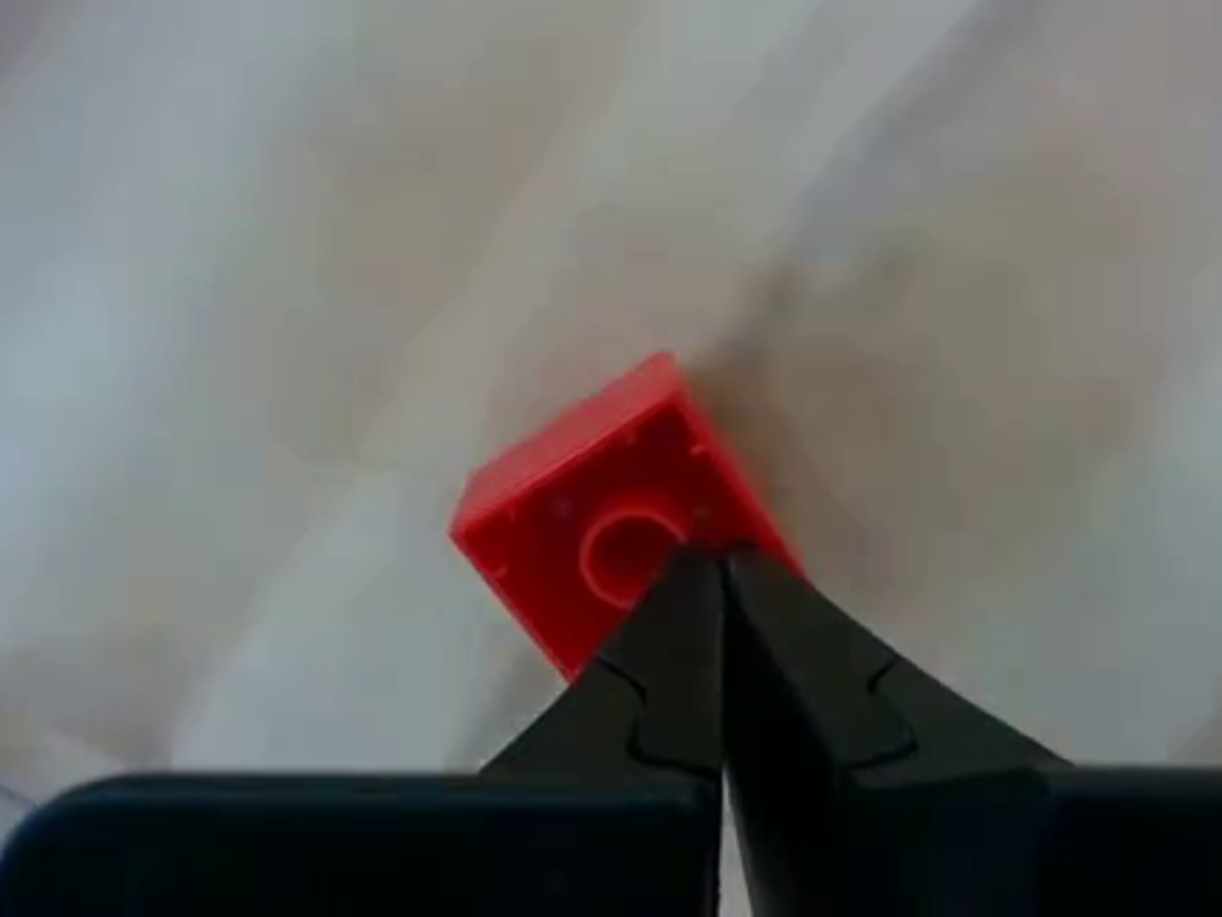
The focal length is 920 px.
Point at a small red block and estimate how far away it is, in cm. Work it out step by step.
Pixel: (619, 543)
Edge pixels: (504, 603), (734, 460)
Size in the image = sqrt((734 - 504)^2 + (603 - 460)^2) = 271 px
Actual size: about 3.3 cm
Depth = focal length * actual size / size in the image = 920 * 3.3 / 271 = 11.2 cm
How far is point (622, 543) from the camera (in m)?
0.112
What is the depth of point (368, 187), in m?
0.113
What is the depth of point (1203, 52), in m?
0.110
